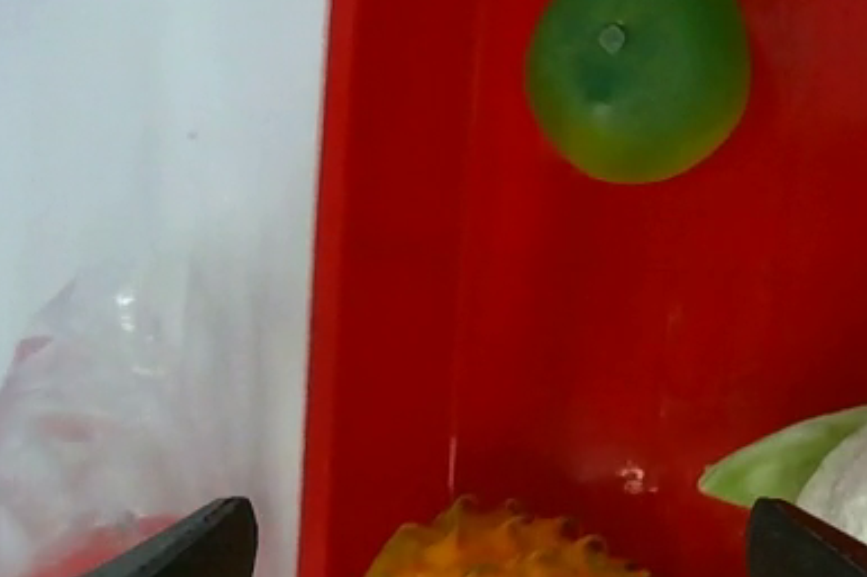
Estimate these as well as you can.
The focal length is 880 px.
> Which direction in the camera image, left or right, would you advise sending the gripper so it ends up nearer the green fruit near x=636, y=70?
Right
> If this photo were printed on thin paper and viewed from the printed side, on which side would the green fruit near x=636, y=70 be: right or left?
Right
